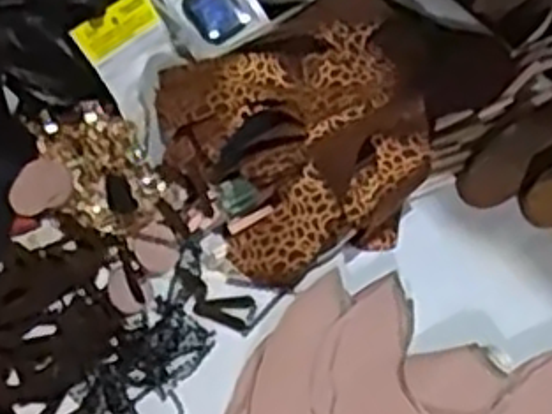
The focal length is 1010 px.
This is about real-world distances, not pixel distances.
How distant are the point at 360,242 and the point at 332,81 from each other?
4.79 inches

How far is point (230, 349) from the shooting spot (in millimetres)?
718

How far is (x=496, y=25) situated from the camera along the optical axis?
924 millimetres

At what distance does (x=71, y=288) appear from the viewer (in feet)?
2.429

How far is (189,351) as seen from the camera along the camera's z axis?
2.353 feet

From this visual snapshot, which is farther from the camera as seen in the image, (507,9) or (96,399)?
(507,9)

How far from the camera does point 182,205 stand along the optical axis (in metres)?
0.763

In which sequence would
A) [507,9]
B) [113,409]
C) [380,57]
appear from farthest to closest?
[507,9] → [380,57] → [113,409]

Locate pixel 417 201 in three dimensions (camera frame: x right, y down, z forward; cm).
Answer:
(10.9, -0.4, 77.6)

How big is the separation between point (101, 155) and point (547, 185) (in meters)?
0.336

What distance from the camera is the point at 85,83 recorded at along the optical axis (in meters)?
0.784

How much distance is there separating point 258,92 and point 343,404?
0.784ft

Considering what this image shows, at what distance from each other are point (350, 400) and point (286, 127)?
0.202 m

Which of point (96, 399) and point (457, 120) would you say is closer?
point (96, 399)

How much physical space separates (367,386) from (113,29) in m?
0.334

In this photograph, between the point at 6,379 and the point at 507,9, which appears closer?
the point at 6,379

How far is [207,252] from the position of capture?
755mm

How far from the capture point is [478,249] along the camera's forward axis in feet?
2.501

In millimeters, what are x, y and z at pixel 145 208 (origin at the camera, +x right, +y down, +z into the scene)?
(-98, 1, 759)

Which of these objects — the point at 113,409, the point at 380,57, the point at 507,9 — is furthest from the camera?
the point at 507,9

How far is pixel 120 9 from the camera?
2.582 ft

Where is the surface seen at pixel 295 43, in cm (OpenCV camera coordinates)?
(1.5, -12.6, 77.7)

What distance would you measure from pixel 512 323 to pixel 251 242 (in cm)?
20.0
